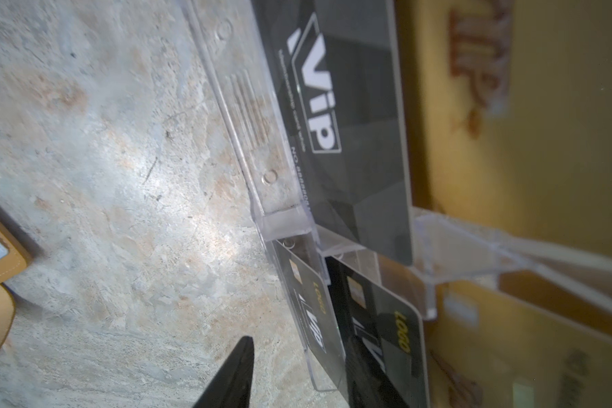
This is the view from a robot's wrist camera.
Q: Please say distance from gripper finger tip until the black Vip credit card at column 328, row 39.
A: 0.098 metres
